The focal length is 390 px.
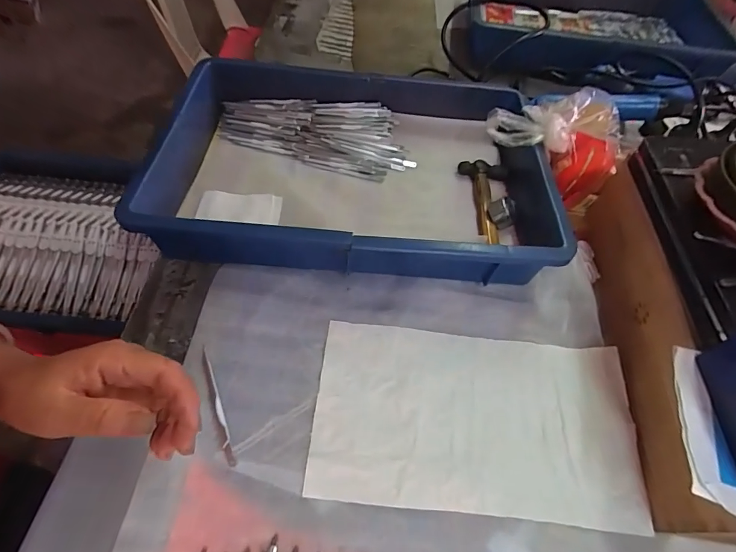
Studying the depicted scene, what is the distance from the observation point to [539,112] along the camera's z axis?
457 millimetres

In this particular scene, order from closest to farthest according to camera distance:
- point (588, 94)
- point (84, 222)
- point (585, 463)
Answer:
point (585, 463)
point (588, 94)
point (84, 222)

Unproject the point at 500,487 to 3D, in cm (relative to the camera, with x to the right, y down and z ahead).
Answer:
(10.6, 16.8, 31.2)

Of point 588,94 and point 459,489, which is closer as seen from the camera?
point 459,489

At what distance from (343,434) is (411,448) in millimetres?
58

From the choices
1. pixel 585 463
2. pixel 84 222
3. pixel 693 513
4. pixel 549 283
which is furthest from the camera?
pixel 84 222

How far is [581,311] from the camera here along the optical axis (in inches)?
15.90

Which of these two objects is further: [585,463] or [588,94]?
[588,94]

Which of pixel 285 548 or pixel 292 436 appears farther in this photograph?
pixel 292 436

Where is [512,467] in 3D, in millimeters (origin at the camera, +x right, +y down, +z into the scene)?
(119, 158, 322)

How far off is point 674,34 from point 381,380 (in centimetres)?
87.5

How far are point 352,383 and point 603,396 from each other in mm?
233

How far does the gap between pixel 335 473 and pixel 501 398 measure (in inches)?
6.30

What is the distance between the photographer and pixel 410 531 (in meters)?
0.296

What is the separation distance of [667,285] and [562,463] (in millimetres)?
180

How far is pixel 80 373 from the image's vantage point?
0.798 feet

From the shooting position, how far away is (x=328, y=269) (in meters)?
0.415

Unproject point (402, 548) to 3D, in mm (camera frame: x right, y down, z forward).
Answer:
(25, 202, 291)

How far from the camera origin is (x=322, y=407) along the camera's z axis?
34.1 centimetres

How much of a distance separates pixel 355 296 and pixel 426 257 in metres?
0.087

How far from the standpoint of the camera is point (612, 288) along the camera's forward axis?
405 mm

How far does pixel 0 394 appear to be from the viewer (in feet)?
0.795

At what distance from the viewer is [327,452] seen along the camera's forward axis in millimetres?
321
